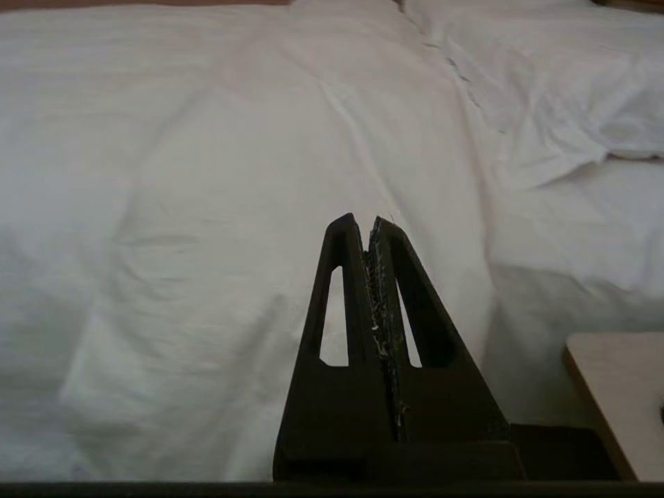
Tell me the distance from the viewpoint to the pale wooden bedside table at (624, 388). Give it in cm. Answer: It's roughly 34.9 cm from the lens.
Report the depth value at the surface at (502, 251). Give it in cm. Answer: Approximately 42.4 cm.
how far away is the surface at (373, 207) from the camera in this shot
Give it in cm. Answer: About 38.8 cm.
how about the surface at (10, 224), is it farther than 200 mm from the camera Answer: yes
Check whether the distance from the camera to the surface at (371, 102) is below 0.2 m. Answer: no
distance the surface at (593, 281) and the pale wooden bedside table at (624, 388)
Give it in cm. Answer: Straight line: 10.4 cm.
